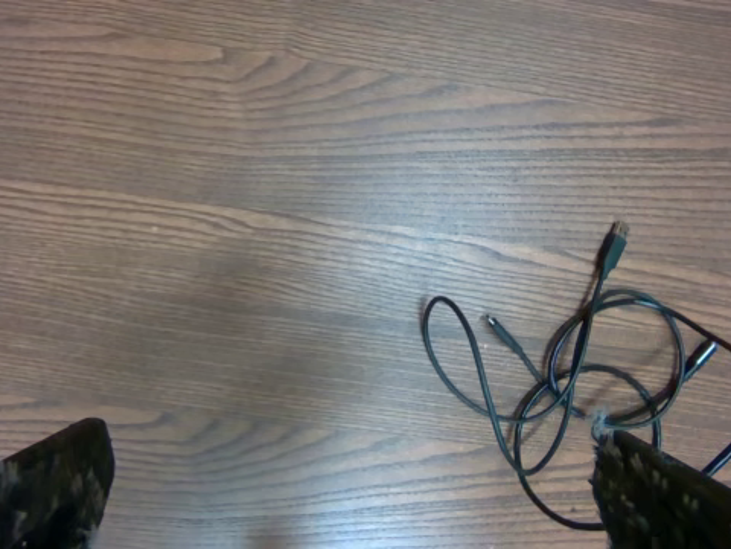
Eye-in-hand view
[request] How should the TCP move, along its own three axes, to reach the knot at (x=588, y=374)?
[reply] Right by 18.6 cm, then down by 17.7 cm, then forward by 25.6 cm.
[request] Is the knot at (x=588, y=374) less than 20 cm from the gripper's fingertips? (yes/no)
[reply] No.
